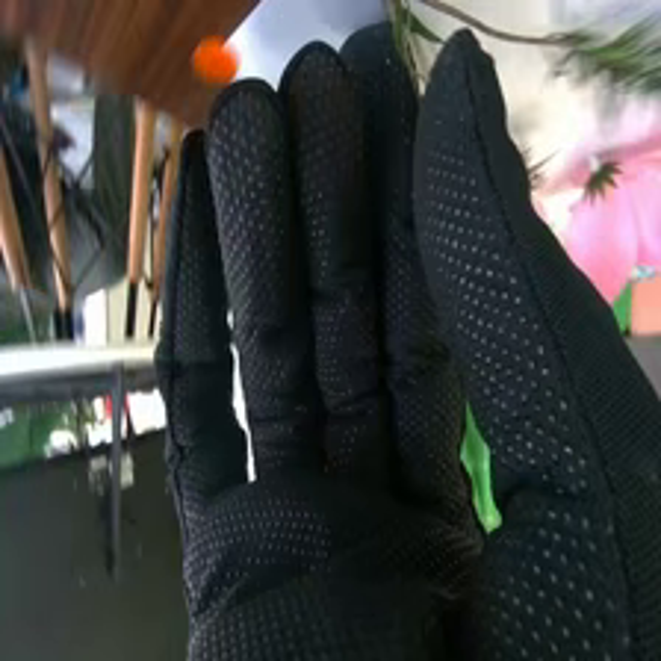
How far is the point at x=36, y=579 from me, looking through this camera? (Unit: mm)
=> 519 mm.
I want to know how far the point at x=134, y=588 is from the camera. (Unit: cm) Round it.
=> 61 cm.
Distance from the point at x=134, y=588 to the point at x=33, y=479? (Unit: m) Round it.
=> 0.19 m.
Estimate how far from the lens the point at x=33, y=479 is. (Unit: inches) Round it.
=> 21 in.
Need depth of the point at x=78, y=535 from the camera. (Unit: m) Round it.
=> 0.56 m.
